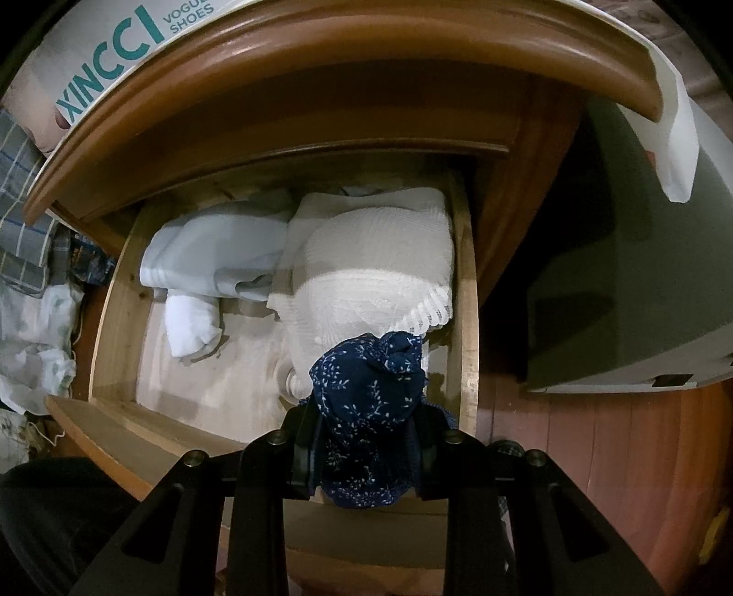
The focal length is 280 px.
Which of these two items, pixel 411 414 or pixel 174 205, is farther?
pixel 174 205

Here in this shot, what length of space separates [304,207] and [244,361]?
0.151 meters

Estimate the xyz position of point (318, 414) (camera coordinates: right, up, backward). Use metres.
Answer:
(-0.017, -0.037, -0.095)

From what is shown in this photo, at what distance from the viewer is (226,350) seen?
0.250m

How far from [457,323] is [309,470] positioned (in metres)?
0.128

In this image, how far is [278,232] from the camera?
0.234 metres

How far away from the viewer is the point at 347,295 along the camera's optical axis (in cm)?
18.2

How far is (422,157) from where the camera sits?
237 millimetres

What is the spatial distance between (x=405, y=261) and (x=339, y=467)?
128 millimetres

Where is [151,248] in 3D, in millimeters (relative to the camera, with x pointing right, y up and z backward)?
(-205, 60, -210)

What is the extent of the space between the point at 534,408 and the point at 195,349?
1.723ft

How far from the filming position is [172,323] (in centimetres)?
22.1

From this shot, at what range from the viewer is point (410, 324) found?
0.180 meters

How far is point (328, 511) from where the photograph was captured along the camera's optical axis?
124mm

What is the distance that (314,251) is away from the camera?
0.202 m

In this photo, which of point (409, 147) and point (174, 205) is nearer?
point (409, 147)
